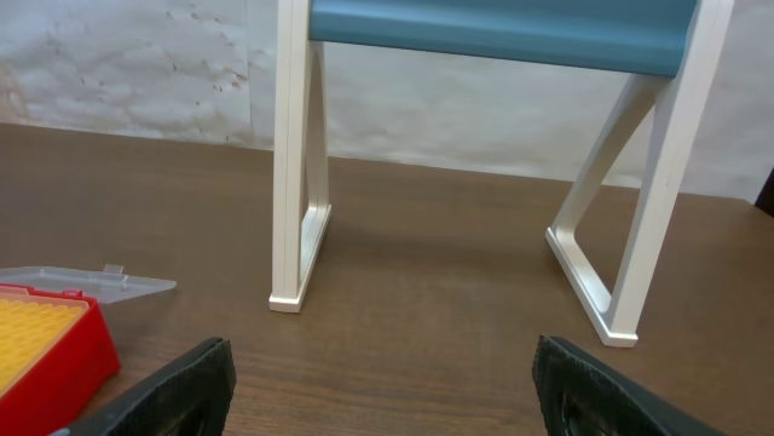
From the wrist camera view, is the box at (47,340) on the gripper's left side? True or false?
true
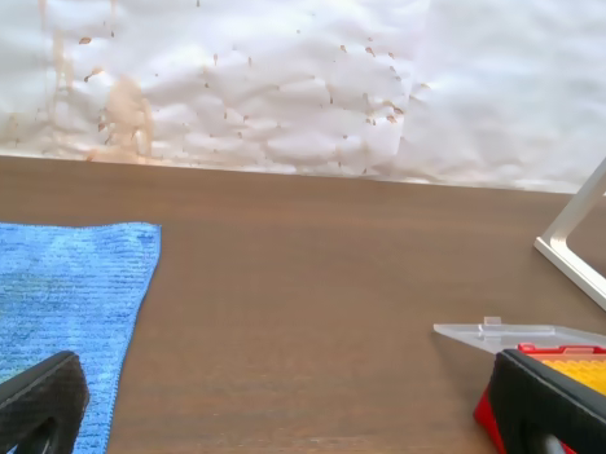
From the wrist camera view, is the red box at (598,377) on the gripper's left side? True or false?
false
